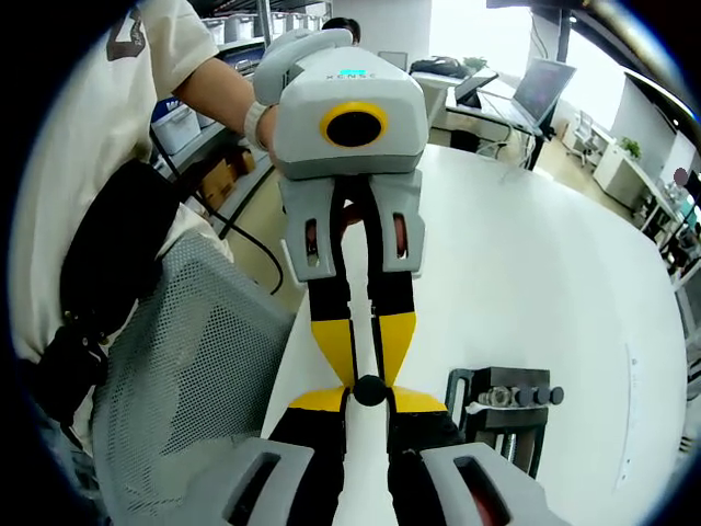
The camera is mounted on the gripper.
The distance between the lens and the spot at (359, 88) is 2.6 in.
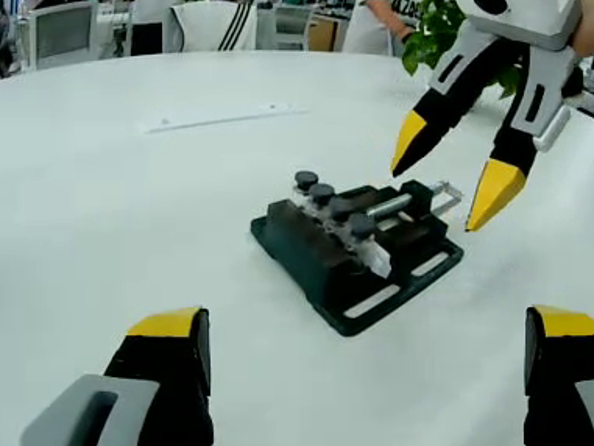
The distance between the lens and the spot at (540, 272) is 10.5 in.
